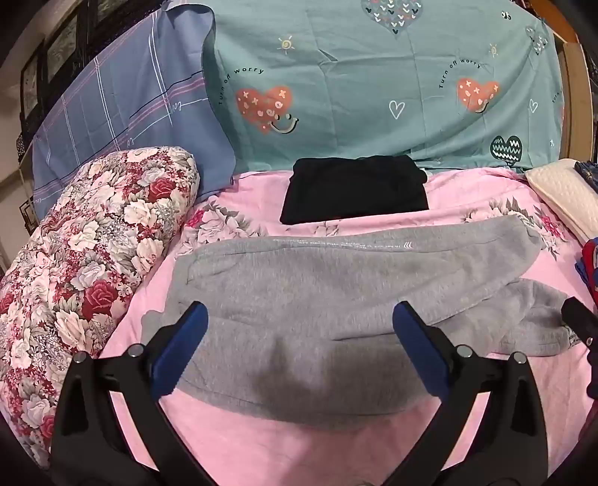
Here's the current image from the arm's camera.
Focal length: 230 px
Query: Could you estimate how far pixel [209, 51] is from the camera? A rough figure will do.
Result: It's roughly 40 cm from the lens.
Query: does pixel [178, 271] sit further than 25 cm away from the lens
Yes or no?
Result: yes
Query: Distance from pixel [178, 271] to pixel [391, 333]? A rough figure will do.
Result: ~32 cm
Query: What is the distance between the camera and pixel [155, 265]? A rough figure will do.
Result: 41 cm, roughly.
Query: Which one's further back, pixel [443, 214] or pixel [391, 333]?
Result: Pixel [443, 214] is the more distant one.
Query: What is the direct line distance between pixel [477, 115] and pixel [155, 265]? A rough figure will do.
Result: Roughly 87 cm in a straight line.
